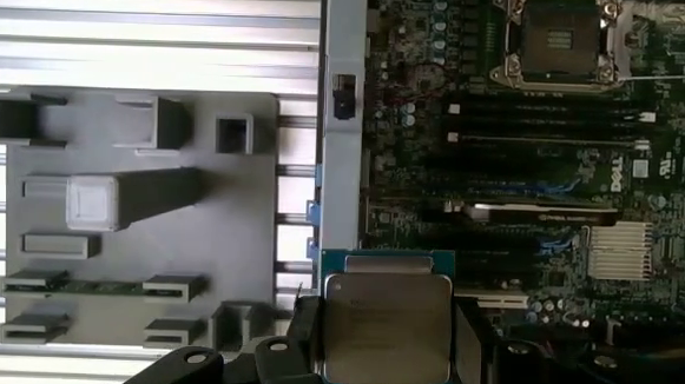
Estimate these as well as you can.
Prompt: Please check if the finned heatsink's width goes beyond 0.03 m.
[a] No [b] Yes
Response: b

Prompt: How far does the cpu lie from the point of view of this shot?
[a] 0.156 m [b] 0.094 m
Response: a

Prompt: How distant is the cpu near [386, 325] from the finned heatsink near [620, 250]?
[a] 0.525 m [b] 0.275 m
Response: b

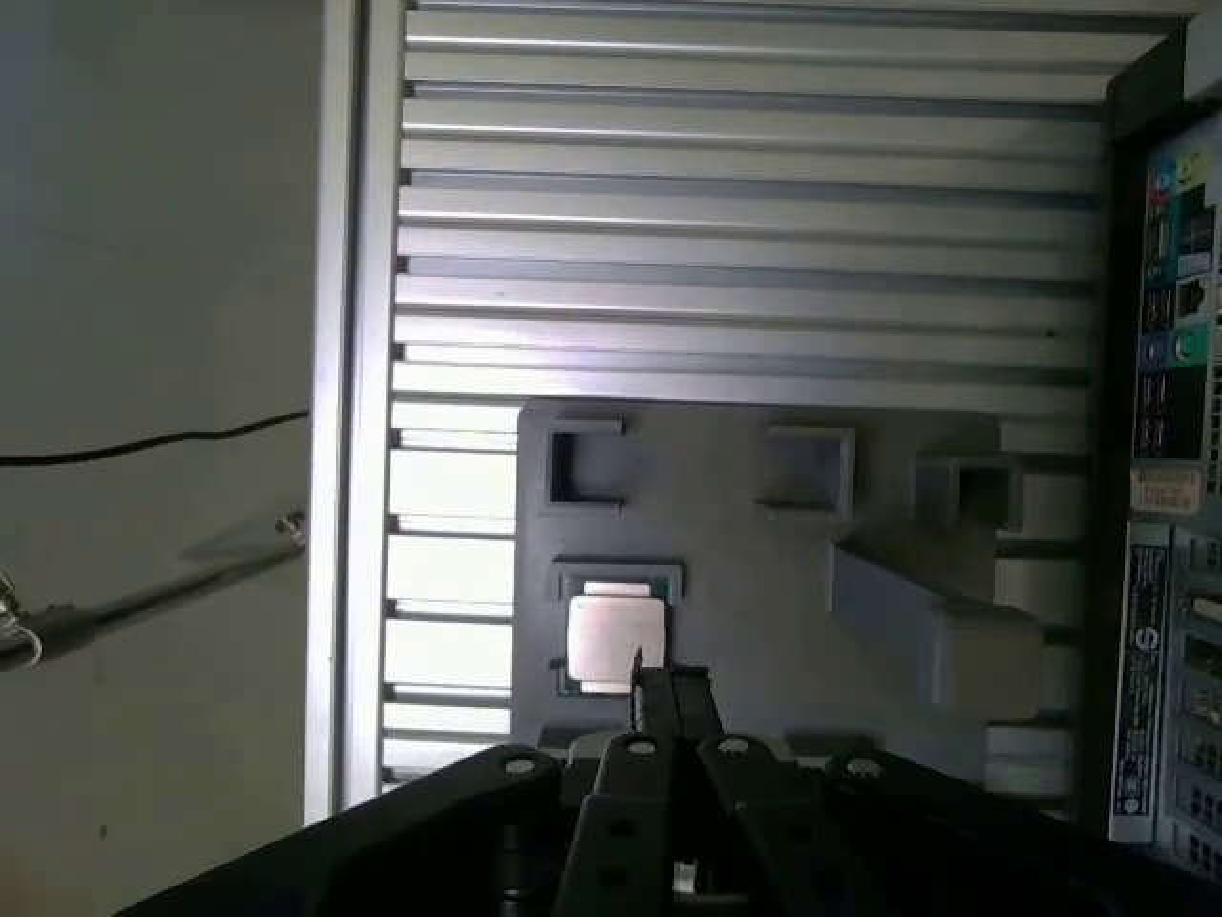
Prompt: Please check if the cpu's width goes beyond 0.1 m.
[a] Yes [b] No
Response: b

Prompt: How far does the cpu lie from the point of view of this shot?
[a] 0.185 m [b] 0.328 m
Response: b

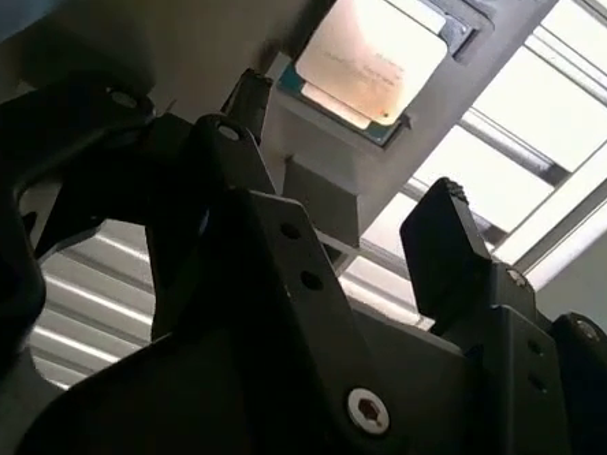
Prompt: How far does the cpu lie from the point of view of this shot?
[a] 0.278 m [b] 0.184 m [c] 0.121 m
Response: b

